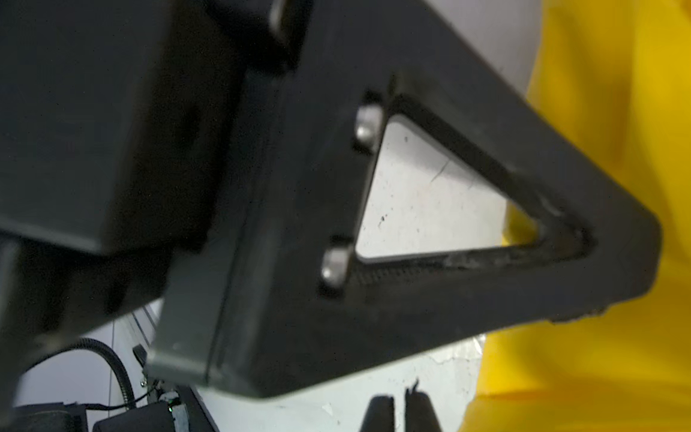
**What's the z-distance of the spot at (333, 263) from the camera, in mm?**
around 62 millimeters

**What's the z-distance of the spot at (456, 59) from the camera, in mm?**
around 62 millimeters

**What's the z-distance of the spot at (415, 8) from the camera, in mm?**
around 59 millimeters

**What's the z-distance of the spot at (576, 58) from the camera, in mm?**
around 91 millimeters

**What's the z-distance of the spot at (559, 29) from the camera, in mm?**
around 93 millimeters

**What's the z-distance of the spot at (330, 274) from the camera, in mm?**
around 62 millimeters

